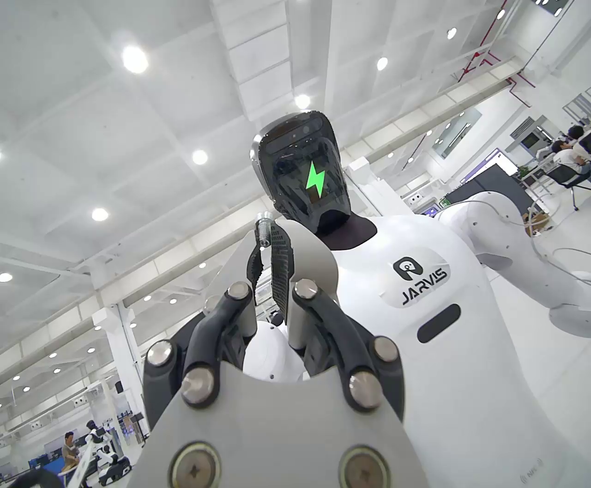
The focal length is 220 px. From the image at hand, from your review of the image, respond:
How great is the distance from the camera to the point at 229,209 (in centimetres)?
526.5

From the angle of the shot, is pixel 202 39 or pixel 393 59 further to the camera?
pixel 393 59

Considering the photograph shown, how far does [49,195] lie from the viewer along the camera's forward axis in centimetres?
315.0

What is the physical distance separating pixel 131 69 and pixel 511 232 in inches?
141.33

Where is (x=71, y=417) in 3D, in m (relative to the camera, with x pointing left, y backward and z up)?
(5.249, -5.104, -4.550)

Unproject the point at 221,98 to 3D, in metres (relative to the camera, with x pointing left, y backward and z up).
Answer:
(0.902, -3.257, 2.056)

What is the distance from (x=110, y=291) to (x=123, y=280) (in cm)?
36.8

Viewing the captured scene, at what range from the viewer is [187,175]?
4088 millimetres

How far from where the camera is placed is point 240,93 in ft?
10.77

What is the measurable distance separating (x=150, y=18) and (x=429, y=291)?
11.223ft

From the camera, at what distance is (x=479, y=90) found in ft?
14.63

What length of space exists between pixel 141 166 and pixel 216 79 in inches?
70.61

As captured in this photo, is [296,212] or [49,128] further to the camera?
[49,128]

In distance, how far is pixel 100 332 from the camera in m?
5.46

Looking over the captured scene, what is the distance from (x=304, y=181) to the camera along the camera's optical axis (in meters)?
0.39

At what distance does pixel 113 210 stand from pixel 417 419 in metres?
4.91

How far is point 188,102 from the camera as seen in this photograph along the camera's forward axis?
3.10m

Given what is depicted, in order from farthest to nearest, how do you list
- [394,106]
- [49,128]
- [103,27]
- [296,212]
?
[394,106] → [49,128] → [103,27] → [296,212]

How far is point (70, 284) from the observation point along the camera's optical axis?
464.6cm

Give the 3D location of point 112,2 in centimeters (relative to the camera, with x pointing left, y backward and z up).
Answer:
(162.5, -191.3, 227.8)

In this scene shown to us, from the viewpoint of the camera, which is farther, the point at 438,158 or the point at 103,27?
the point at 438,158

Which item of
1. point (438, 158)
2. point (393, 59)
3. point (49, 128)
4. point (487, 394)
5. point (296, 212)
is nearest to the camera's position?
point (487, 394)

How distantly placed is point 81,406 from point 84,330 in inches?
80.26
